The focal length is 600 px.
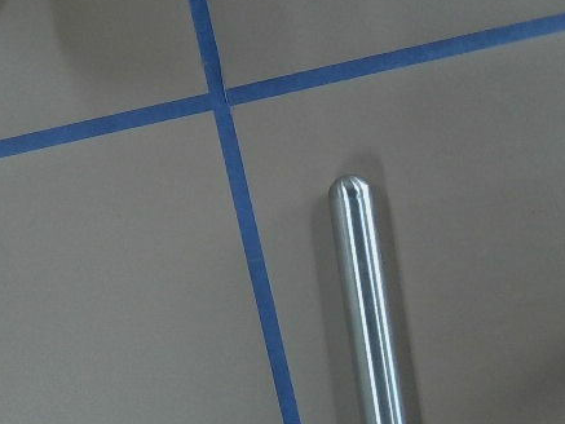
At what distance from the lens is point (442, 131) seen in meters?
0.346

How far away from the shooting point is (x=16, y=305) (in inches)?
13.39

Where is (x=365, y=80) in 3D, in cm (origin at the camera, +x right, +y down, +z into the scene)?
(4.6, -7.4, 34.3)

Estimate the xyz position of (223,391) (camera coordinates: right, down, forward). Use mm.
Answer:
(-35, 105, 347)

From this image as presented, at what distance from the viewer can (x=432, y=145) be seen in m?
0.346

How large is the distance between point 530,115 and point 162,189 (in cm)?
21.2

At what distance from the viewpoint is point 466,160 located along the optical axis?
0.347 m

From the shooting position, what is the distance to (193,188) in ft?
1.120

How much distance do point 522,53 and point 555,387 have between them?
0.193m

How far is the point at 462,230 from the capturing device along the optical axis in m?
0.348

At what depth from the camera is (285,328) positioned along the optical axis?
0.347 m

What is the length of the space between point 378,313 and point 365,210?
58mm

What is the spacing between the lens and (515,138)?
347 millimetres

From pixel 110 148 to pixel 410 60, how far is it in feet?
0.577

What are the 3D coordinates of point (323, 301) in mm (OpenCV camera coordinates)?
(24, 52, 347)

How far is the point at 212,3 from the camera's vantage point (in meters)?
0.338

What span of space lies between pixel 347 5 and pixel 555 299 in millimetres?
205

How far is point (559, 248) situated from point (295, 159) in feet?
0.524
